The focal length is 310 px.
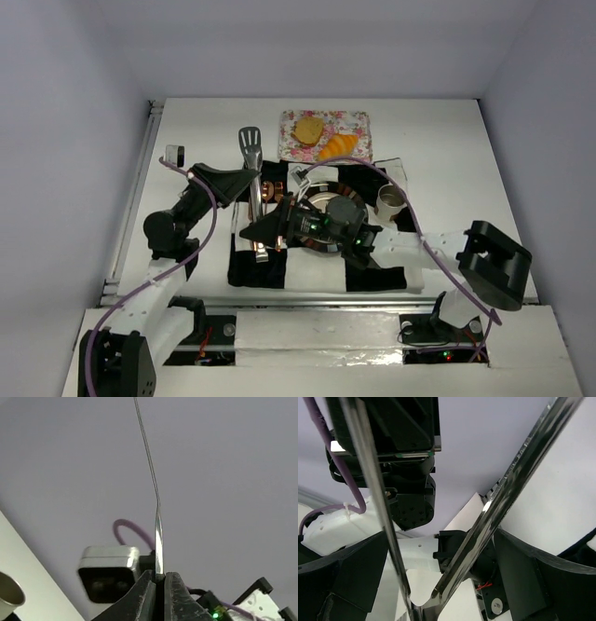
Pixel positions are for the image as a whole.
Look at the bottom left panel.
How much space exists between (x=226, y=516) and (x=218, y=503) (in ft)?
0.14

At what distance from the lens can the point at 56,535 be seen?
2.897 feet

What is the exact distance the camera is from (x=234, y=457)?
85.7cm

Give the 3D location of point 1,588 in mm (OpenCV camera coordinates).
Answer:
(-239, 129, 508)

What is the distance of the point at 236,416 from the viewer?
2.820 feet

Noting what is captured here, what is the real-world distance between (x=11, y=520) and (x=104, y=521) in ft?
0.85

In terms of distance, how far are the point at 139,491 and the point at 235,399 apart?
14.17 inches

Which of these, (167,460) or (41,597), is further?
(167,460)

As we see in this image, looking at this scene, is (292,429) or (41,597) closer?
(41,597)

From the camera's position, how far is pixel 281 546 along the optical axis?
0.84 m

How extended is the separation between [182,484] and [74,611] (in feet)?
1.50

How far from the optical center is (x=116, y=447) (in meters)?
0.88

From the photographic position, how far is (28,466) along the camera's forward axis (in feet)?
2.94

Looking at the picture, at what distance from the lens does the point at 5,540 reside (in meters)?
0.78

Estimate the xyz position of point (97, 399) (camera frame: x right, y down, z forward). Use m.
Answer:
(-0.137, -0.293, 0.887)

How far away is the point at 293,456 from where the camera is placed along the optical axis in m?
0.85
